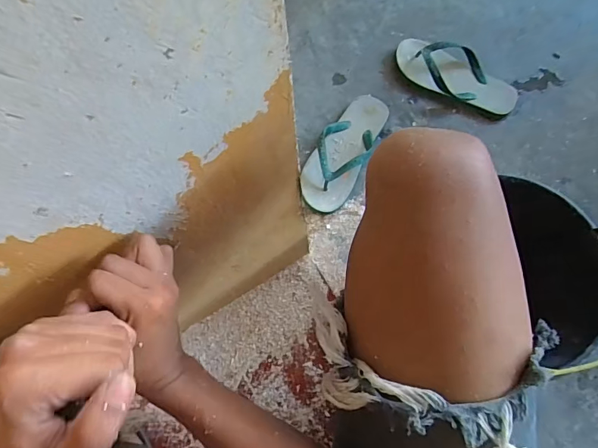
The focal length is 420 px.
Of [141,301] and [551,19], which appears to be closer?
[141,301]

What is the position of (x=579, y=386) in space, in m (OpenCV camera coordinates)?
(0.470, 0.272, 0.698)

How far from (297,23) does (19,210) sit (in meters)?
0.863

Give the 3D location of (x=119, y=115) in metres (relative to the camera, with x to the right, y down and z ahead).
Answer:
(-0.101, -0.061, 0.234)

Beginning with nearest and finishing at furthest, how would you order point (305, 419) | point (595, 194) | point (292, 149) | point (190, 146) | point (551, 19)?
point (190, 146), point (292, 149), point (305, 419), point (595, 194), point (551, 19)

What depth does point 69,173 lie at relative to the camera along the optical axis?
0.822ft

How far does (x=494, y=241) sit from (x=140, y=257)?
26.6cm

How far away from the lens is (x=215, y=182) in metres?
0.362

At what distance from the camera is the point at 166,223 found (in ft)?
1.211

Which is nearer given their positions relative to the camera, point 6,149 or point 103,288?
point 6,149

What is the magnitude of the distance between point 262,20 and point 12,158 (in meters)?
0.153

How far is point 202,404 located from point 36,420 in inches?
5.77

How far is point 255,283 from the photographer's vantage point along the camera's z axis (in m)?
0.730

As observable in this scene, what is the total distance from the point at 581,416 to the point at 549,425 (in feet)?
0.196

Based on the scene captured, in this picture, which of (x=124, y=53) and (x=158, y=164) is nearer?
(x=124, y=53)

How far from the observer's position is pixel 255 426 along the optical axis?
0.332 metres

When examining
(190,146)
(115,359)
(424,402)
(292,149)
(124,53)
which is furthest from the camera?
(292,149)

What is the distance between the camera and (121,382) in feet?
0.692

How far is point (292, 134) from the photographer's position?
1.189 ft

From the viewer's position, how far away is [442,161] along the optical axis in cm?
27.7

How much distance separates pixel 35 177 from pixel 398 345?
0.256 meters

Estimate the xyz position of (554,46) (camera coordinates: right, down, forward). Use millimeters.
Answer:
(573, -397, 931)

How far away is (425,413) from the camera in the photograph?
0.875ft
